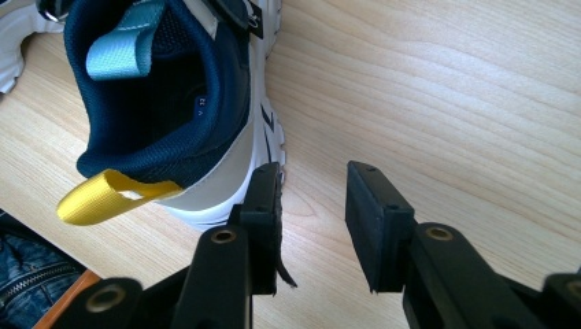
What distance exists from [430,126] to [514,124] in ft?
0.150

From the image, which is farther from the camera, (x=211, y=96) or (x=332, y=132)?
(x=332, y=132)

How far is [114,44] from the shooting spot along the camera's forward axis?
0.113m

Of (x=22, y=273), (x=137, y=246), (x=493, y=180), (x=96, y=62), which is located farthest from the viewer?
(x=22, y=273)

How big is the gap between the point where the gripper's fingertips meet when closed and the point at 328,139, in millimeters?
84

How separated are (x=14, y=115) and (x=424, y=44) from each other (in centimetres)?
31.2

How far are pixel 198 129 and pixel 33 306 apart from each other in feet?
0.930

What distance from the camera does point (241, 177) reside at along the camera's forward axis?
0.509 ft

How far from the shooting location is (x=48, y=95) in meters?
0.233

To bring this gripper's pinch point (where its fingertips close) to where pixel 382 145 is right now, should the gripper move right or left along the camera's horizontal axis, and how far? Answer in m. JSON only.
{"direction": "right", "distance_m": 0.049}

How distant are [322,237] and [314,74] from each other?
10.6 centimetres

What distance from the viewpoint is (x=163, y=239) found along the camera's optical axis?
0.692ft

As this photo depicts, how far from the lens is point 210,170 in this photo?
5.09 inches

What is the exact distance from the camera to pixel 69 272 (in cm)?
29.2

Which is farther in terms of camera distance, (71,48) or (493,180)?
(493,180)

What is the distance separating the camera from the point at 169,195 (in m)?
0.118

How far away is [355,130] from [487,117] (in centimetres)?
7.7

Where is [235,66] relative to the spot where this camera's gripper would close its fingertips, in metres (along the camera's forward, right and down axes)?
(0.016, -0.033, -0.049)

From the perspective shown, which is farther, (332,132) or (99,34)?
(332,132)

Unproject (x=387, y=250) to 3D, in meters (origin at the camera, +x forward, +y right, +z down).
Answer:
(0.075, 0.025, 0.022)

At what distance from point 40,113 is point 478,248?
1.075 feet

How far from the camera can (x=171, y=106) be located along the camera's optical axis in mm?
174

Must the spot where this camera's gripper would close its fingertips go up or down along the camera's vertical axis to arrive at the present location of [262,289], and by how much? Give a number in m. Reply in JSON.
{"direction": "down", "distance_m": 0.027}

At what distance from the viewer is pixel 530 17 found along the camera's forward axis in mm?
172

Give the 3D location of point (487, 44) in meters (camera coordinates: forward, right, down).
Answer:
(0.176, 0.117, -0.071)

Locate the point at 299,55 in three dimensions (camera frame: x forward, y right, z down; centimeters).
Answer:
(19.6, 0.6, -7.2)

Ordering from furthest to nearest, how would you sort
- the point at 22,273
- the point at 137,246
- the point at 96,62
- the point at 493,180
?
the point at 22,273 > the point at 137,246 > the point at 493,180 > the point at 96,62
